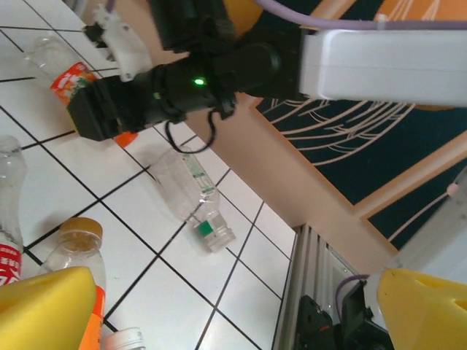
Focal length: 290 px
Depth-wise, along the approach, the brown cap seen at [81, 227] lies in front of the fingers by 15.3 cm.
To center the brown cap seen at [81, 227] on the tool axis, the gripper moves 14.5 cm left and 9.2 cm down.
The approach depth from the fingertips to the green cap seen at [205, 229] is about 26.1 cm.
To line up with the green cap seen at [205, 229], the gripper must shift left.
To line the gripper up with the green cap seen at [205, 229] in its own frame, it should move 4.0 cm left and 17.4 cm down.
